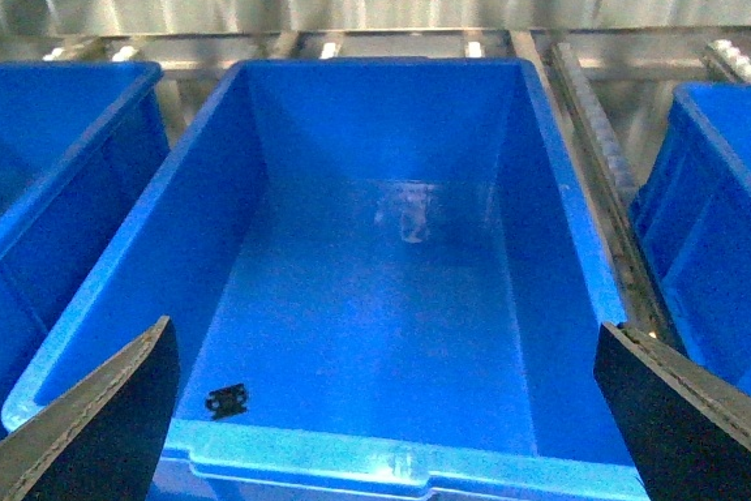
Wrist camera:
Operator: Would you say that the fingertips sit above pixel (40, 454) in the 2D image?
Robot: yes
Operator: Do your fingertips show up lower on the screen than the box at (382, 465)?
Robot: no
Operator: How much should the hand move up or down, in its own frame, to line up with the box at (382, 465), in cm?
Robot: down 15 cm
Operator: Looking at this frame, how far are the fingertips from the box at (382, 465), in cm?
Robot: 17 cm
